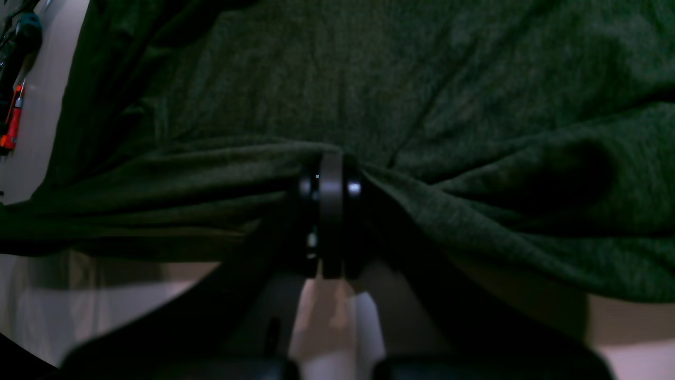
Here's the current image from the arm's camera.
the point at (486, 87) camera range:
13.1 centimetres
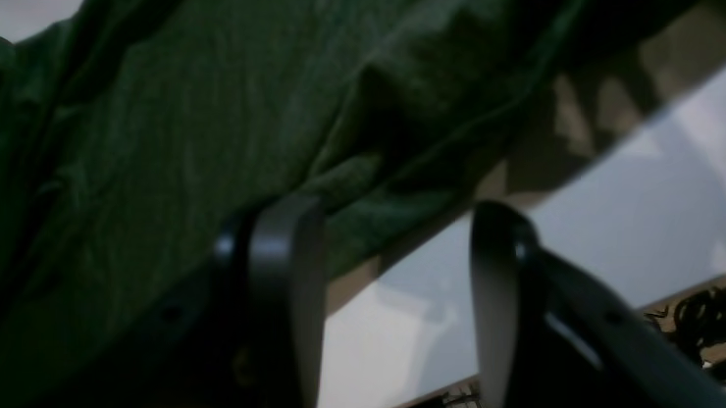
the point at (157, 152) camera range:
32.7 centimetres
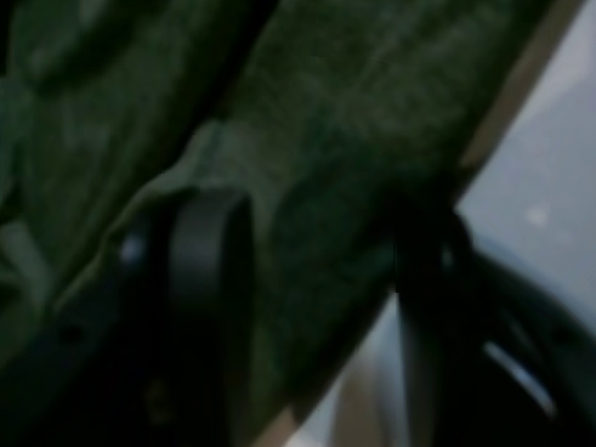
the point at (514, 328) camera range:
8.1 centimetres
